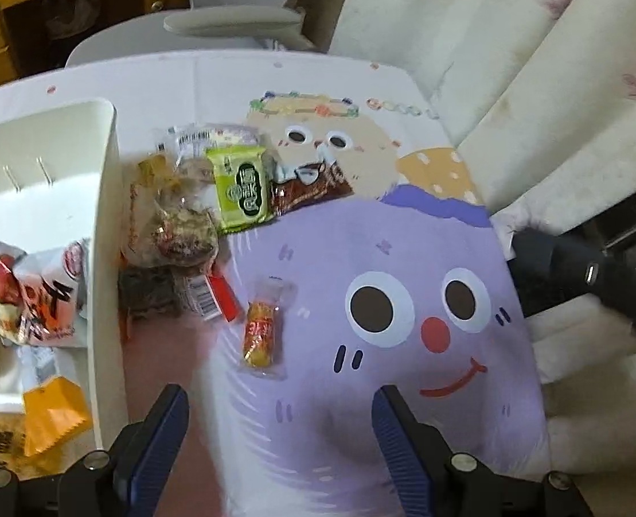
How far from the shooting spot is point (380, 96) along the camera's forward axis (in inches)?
17.38

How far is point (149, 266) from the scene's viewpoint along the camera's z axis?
0.721 feet

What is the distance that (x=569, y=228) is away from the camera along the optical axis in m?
0.287

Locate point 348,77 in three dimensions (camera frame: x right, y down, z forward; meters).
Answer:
(0.048, -0.251, 0.443)

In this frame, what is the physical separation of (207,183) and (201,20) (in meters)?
0.299

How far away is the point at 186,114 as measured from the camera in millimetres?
337

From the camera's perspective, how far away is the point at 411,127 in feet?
1.400

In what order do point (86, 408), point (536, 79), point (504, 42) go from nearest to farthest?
point (86, 408) < point (536, 79) < point (504, 42)

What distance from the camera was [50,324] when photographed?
0.560 feet

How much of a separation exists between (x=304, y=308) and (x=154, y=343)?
119mm

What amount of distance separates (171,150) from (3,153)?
0.159 meters

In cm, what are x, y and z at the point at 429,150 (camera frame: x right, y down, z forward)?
(14.2, -13.7, 41.6)

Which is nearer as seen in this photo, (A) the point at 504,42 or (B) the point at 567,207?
(B) the point at 567,207

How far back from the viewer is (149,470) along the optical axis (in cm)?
6.7

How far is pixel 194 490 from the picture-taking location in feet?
0.641

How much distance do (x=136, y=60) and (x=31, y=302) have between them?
0.350 m

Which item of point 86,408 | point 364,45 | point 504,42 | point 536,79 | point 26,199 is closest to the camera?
point 86,408

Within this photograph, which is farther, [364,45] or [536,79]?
[364,45]

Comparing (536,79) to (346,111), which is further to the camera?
(346,111)

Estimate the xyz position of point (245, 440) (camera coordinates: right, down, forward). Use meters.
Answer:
(-0.049, 0.128, 0.222)

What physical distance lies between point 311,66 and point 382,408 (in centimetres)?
45.4

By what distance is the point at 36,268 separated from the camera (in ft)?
0.544

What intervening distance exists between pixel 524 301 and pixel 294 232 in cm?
27.6
